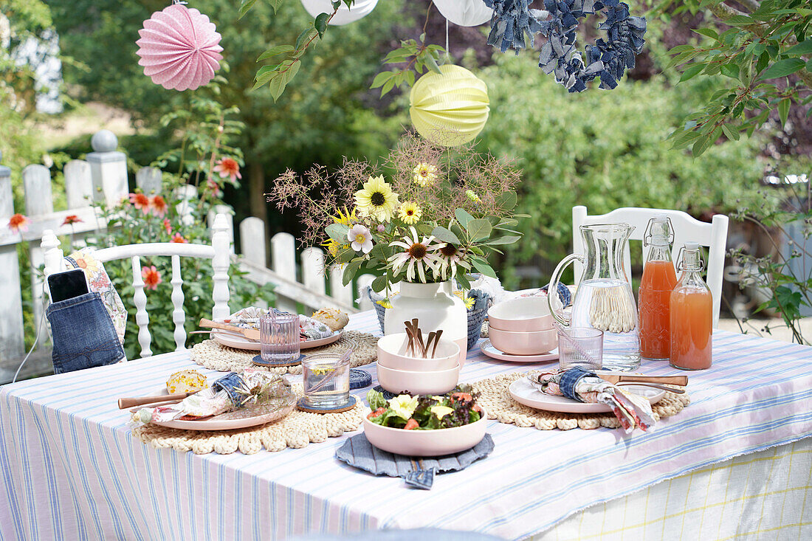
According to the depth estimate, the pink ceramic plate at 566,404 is 6.5 feet from the camera.
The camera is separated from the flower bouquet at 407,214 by 7.3 feet.
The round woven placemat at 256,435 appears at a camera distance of 6.4 feet.
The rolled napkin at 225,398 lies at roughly 6.5 feet from the camera.
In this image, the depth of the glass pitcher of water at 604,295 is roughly 7.2 feet.
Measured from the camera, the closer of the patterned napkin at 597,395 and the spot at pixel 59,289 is the patterned napkin at 597,395.
